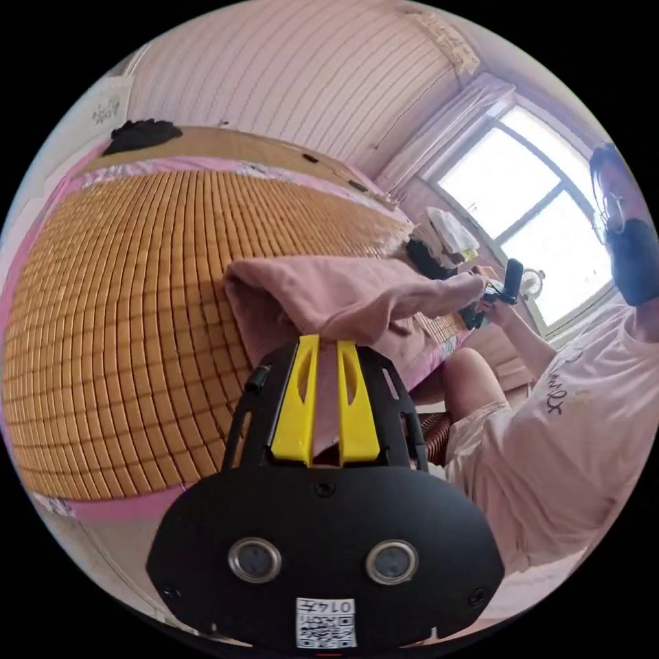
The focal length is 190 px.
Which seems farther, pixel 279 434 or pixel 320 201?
pixel 320 201

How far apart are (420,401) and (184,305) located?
77.8cm

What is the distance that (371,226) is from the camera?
827 millimetres

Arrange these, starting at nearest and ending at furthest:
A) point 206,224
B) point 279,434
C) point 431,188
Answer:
1. point 279,434
2. point 206,224
3. point 431,188

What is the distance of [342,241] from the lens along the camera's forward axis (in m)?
0.607

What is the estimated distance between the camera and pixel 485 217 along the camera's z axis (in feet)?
4.795

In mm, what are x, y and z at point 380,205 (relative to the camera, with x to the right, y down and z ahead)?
(360, -959, 1194)

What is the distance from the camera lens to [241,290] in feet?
0.995

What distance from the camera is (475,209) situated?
151.0 centimetres

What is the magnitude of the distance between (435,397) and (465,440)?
0.264 m

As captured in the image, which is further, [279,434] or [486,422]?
[486,422]

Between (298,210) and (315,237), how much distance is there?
0.154 m

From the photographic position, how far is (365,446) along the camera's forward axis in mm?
63

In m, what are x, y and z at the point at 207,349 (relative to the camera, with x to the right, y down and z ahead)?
(-0.178, 0.017, 0.245)

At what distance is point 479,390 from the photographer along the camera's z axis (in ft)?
1.542

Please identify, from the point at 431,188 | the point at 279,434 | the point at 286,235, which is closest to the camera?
the point at 279,434

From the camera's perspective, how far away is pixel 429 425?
462 millimetres

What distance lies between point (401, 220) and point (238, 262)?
145.5 cm

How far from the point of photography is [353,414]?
7.5 cm

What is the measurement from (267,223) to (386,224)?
2.712 feet

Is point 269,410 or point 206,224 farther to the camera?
point 206,224

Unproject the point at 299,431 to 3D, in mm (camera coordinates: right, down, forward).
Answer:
(-12, 36, 68)

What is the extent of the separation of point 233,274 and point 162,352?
168 mm
